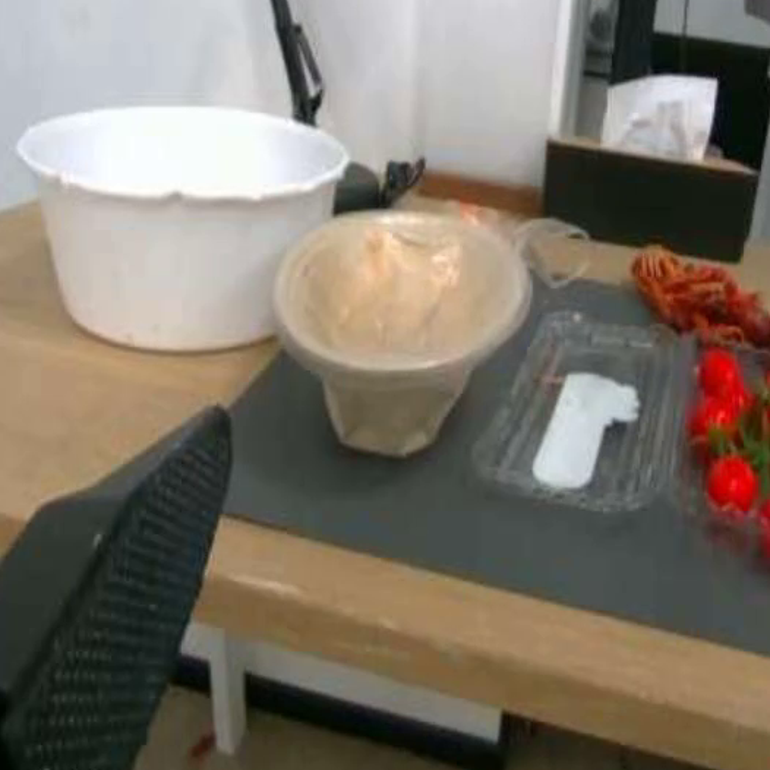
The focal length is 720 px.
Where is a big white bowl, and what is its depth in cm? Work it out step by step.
Position in the image: (176, 218)
Endpoints: (44, 229), (312, 229)
Size in pixels = 312 - 44 = 268 px
True size ≈ 17.8 cm
Depth = focal length · true size / size in pixels = 720 · 17.8 / 268 = 47.8 cm
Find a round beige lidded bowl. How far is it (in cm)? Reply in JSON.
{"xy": [397, 297], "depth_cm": 50.6}
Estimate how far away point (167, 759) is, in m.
1.18
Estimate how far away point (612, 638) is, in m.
0.32
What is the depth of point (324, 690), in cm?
125.0
